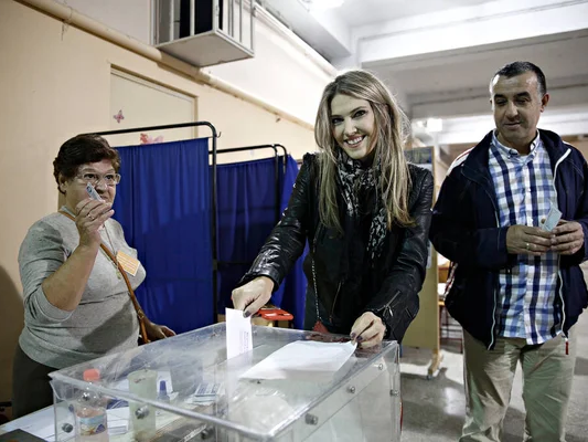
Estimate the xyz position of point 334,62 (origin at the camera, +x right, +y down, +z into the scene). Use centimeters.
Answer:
(56, -216, 567)

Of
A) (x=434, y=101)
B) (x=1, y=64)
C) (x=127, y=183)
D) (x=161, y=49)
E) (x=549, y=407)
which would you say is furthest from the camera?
(x=434, y=101)

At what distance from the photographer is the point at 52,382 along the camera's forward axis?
0.77 metres

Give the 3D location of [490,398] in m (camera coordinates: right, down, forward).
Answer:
(0.77, 0.69, 1.61)

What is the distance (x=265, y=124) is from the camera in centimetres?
446

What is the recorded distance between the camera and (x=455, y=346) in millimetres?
4420

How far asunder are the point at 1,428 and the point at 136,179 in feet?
5.37

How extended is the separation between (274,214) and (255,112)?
179 centimetres

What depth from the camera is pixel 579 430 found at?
2.55m

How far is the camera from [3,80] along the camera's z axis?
212cm

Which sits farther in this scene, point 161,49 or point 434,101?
point 434,101

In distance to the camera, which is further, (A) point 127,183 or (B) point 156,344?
(A) point 127,183

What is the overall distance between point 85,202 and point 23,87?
1426 millimetres

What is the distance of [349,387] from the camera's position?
72cm

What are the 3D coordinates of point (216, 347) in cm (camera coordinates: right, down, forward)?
(-18, 29, 96)

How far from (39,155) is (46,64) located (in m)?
0.51

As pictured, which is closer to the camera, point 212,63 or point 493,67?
point 212,63

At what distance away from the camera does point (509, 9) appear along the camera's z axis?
455cm

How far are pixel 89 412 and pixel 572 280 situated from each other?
1628 mm

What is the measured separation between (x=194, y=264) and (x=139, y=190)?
0.60 m

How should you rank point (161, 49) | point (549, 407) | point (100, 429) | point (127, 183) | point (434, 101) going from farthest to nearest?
1. point (434, 101)
2. point (161, 49)
3. point (127, 183)
4. point (549, 407)
5. point (100, 429)

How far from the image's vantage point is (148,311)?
247 cm

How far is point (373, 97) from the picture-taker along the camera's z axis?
1219 mm
